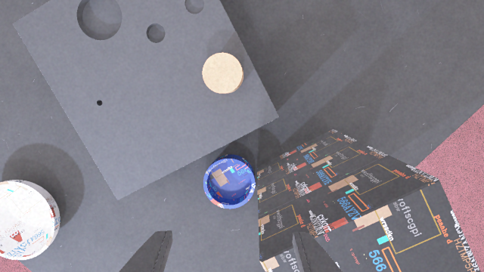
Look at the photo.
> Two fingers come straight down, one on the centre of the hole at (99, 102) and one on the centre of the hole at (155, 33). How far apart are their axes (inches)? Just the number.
3
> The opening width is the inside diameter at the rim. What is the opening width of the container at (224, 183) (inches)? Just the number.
2
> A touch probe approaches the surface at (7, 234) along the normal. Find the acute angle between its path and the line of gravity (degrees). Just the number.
47
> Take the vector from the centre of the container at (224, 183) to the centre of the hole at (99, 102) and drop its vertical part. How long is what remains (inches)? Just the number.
6
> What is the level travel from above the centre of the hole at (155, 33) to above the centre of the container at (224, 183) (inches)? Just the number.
6
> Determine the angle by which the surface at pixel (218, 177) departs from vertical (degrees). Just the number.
90
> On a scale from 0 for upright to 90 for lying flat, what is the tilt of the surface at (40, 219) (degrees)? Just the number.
90
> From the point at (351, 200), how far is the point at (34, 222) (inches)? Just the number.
14
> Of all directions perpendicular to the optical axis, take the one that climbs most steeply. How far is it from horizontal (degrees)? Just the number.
9
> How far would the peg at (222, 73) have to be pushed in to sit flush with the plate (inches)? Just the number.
1
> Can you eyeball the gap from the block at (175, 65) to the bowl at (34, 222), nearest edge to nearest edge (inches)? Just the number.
3
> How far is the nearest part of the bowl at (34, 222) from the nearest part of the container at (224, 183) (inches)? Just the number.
6
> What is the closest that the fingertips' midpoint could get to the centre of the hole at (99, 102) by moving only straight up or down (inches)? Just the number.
6
